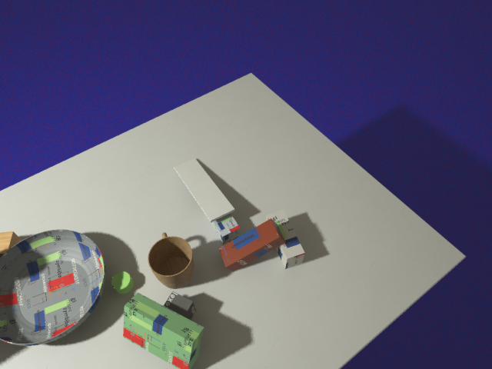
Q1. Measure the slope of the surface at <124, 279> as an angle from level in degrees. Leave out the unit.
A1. 0

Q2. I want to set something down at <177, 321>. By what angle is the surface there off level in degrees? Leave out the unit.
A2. 26

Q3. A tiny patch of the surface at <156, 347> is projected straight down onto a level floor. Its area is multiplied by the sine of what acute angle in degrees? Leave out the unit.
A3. 26

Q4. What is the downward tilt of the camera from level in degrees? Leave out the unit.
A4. 54

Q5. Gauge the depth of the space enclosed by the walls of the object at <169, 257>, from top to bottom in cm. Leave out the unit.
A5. 8

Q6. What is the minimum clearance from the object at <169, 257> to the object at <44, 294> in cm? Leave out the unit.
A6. 9

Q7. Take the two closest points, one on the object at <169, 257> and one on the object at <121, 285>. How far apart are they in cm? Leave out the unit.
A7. 5

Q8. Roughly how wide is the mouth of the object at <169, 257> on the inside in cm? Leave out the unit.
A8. 8

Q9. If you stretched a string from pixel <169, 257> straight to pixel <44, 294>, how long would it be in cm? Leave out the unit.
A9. 26

